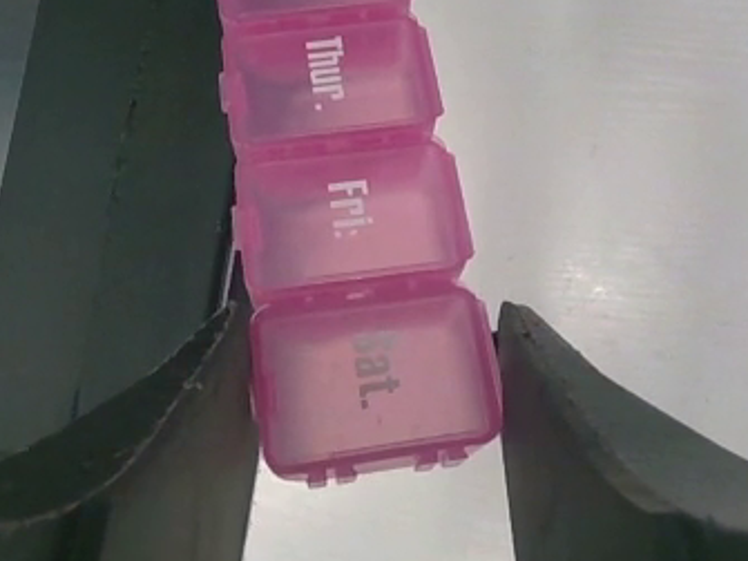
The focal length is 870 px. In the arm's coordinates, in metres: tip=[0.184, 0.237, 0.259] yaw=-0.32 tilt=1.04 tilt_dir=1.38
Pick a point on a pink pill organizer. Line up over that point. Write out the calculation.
Pink pill organizer: at (371, 347)
Where the gripper would land: (378, 328)
Error right in the picture ≈ 0.001 m
Error up in the picture ≈ -0.003 m
Picture right, in the arm's axes = (cos(yaw), sin(yaw)) = (cos(-0.32), sin(-0.32)) = (0.949, -0.315)
Picture up, in the arm's axes = (-sin(yaw), cos(yaw)) = (0.315, 0.949)
Move = error right × picture right + error up × picture up = 0.001 × (0.949, -0.315) + (-0.003) × (0.315, 0.949) = (0.000, -0.003) m
New position = tip + move = (0.184, 0.237) + (0.000, -0.003) = (0.184, 0.234) m
Distance to move = √(0.000² + (-0.003)²) = 0.003 m
Lined up before the move (within 0.02 m)? 0.003 < 0.02, so yes
